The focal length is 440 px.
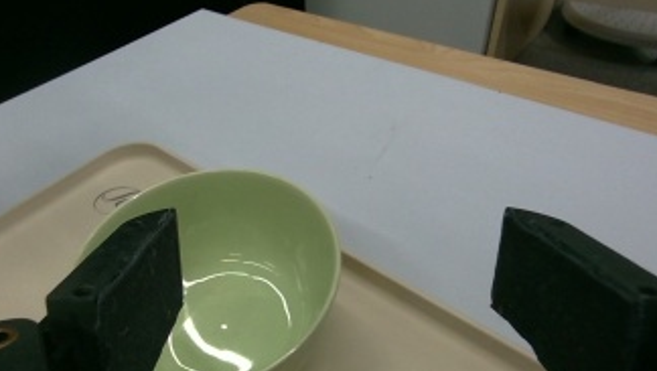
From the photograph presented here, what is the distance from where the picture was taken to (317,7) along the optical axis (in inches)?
64.40

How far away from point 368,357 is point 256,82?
0.302 metres

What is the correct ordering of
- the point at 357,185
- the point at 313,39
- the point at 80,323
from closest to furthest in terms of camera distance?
the point at 80,323, the point at 357,185, the point at 313,39

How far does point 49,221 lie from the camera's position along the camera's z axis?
299mm

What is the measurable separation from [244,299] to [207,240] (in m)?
0.039

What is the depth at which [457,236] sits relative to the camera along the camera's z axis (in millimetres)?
275

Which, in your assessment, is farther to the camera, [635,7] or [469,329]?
[635,7]

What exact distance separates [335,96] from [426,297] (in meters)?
0.228

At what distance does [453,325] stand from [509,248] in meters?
0.144

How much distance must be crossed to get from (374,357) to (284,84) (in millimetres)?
289

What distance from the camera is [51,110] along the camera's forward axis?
0.417 m

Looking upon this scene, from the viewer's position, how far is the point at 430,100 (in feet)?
1.287

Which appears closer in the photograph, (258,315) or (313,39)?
(258,315)

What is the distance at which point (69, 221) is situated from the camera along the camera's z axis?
11.74 inches

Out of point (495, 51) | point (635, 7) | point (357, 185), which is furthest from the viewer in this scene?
point (495, 51)

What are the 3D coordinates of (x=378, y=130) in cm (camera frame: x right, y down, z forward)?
(4.0, -4.4, 36.2)

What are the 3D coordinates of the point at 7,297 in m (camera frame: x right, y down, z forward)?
(-0.195, 0.068, 0.251)

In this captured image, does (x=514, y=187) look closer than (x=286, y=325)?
No

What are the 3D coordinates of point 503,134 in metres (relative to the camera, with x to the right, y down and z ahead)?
(0.134, -0.039, 0.350)

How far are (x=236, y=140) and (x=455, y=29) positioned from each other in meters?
1.233

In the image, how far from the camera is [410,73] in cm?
42.9

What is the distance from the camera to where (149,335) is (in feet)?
0.247

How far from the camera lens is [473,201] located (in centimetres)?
29.8
